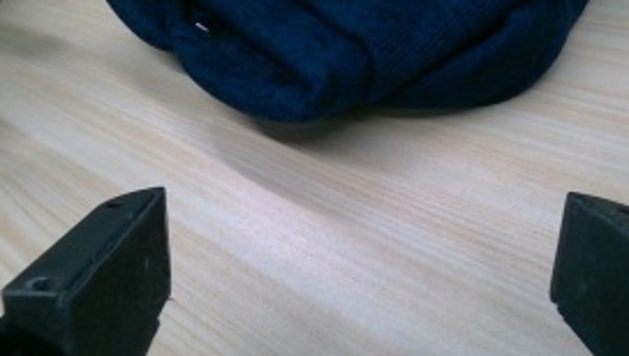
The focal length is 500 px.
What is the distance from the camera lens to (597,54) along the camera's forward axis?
0.197m

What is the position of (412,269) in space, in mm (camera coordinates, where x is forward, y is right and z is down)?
(150, 29, 27)

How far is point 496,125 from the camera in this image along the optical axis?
18.2 centimetres

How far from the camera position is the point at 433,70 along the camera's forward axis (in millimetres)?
172

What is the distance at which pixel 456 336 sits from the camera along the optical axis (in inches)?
5.29

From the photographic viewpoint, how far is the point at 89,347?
6.6 centimetres

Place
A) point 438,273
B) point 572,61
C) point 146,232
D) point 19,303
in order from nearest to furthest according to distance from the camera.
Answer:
point 19,303, point 146,232, point 438,273, point 572,61

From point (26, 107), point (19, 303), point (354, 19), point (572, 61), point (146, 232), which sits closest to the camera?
point (19, 303)

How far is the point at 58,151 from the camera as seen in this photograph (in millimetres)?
218

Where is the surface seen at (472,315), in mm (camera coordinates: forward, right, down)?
(137, 43, 38)

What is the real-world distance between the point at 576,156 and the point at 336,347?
101mm

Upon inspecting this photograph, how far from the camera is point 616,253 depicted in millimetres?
77

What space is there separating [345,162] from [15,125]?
164 mm

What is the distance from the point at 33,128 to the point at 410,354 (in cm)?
19.8

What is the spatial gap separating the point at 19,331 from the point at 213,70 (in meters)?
0.139

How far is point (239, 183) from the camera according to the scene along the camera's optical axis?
0.185 meters

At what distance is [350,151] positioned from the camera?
0.186m

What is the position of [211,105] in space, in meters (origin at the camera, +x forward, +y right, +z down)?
(0.220, -0.045, -0.032)

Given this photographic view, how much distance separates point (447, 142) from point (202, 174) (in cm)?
9.2

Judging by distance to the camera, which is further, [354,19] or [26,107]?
[26,107]

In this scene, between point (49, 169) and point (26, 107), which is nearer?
point (49, 169)

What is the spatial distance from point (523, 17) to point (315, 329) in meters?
0.126

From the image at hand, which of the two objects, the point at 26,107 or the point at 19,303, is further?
the point at 26,107
